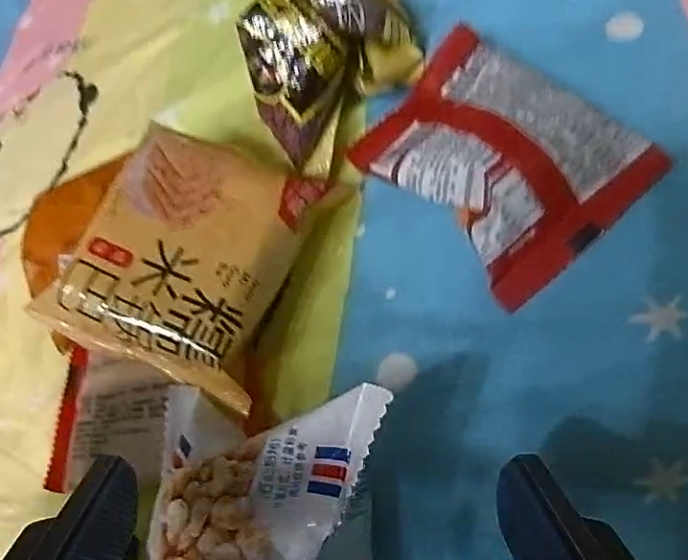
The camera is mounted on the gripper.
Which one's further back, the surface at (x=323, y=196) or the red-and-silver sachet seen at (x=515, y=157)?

The surface at (x=323, y=196) is the more distant one.

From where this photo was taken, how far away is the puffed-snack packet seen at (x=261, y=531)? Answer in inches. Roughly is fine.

Estimated at 4 inches.

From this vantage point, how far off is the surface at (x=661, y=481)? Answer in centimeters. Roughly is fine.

Roughly 11 centimeters from the viewpoint.

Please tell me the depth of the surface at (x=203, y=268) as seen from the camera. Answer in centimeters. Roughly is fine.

About 16 centimeters from the camera.

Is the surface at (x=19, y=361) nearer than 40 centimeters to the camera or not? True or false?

true

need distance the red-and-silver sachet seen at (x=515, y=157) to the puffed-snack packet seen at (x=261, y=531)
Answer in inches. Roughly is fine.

The distance is about 4 inches.

